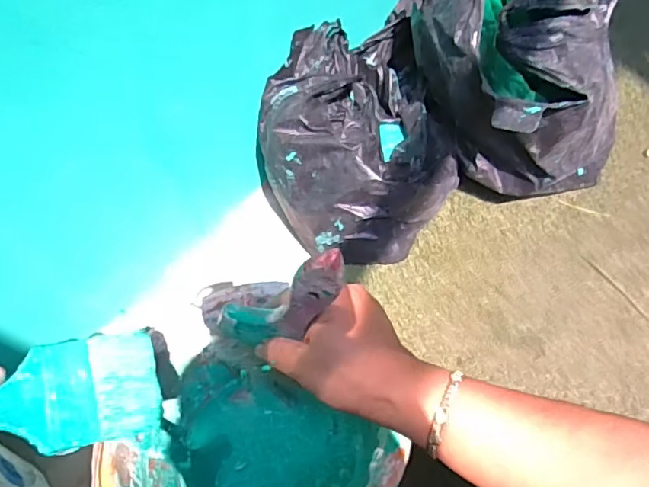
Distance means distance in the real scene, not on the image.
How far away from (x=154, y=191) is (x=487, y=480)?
554mm

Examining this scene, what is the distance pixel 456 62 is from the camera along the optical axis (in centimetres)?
65.3

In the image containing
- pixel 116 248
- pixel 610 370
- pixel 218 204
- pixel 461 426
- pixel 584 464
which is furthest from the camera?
pixel 218 204

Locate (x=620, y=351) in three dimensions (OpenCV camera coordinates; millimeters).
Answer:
(354, 129, 633)

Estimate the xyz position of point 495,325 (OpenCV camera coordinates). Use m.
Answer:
(0.214, 0.102, 0.665)

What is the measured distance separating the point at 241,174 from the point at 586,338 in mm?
512

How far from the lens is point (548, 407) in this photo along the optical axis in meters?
0.299

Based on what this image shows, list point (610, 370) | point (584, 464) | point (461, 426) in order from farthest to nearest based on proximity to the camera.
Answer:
point (610, 370)
point (461, 426)
point (584, 464)

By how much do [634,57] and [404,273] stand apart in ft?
2.366

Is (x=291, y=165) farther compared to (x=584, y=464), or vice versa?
(x=291, y=165)

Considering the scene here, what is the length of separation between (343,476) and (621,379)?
0.347 metres

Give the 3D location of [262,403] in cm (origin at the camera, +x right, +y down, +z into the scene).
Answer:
(-6.5, 16.8, 55.9)

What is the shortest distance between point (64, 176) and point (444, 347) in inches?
19.30

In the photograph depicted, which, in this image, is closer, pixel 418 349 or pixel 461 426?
pixel 461 426

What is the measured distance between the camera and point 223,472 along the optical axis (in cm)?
51.9

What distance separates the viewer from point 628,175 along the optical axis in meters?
0.814

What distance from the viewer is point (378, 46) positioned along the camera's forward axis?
0.815 m

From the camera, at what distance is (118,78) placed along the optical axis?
24.95 inches

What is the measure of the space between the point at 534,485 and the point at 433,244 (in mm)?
483

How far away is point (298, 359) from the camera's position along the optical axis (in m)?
0.345

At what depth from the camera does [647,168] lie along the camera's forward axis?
0.824m

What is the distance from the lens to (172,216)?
2.397 ft

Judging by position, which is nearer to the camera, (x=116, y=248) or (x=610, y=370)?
(x=610, y=370)
